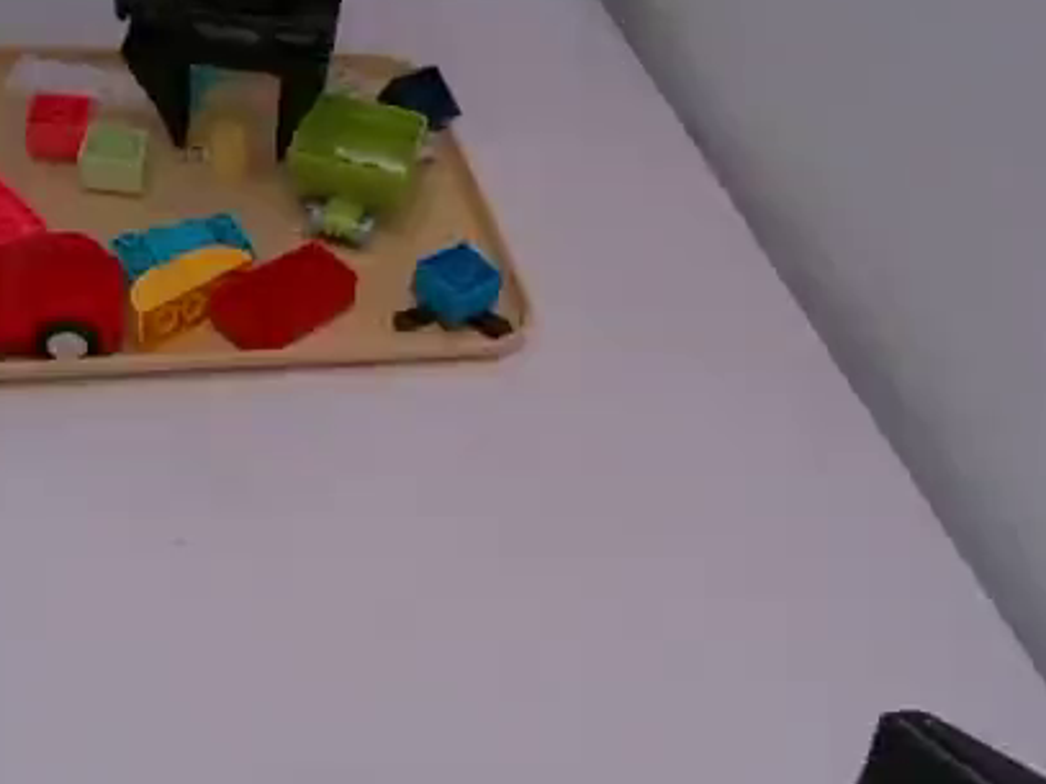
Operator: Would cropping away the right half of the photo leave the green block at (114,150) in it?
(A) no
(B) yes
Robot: (B)
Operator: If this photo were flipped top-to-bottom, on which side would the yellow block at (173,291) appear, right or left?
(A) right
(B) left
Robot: (B)
